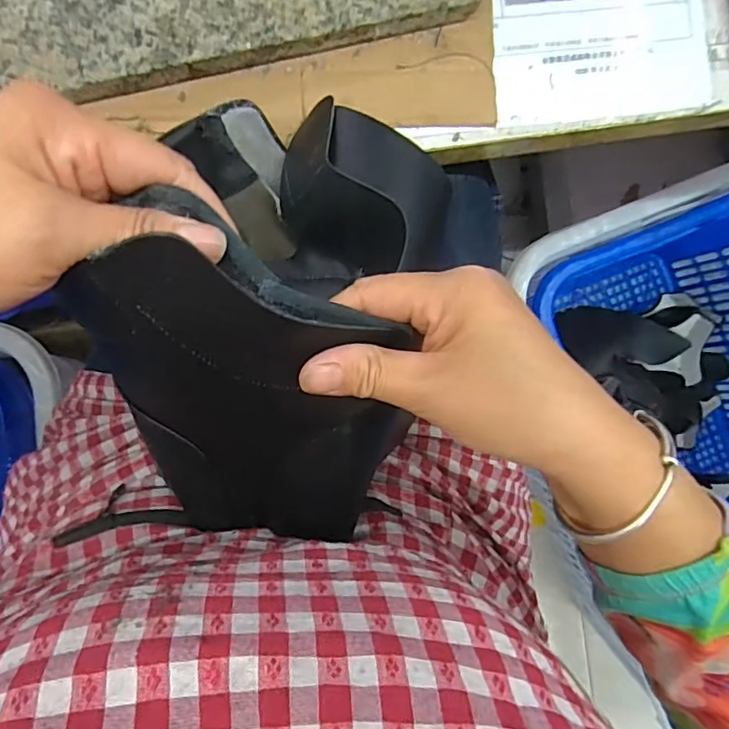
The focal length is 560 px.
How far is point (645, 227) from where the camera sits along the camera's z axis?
75.1 cm

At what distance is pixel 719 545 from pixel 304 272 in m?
0.232

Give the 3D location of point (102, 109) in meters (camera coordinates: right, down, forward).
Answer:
(-0.156, -0.152, 0.332)

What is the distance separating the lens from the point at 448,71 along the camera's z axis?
0.359 metres

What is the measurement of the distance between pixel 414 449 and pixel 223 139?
0.245 metres

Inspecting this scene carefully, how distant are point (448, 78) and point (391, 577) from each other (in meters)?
0.305

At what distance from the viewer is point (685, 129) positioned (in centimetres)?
39.7

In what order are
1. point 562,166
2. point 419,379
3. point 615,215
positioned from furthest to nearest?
point 562,166, point 615,215, point 419,379

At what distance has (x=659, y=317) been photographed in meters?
1.056

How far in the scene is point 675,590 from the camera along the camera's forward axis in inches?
9.35

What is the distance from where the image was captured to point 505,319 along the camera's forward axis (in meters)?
0.219

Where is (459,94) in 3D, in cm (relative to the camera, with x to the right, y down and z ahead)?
(6.1, -17.4, 36.1)

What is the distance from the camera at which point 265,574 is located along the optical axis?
0.707ft

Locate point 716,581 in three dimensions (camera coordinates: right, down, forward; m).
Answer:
(0.146, 0.090, 0.232)

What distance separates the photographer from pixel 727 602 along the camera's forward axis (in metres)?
0.234

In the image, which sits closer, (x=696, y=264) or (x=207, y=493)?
(x=207, y=493)

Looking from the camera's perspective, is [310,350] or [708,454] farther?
[708,454]

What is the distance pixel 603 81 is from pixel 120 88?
30.7 cm

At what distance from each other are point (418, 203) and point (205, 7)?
16.5 cm

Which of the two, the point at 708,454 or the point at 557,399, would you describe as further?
the point at 708,454

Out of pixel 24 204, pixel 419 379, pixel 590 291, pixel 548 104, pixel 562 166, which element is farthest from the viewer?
pixel 590 291

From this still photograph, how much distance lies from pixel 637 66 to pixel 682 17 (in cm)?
4.6

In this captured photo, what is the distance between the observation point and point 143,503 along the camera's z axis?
33.1 cm
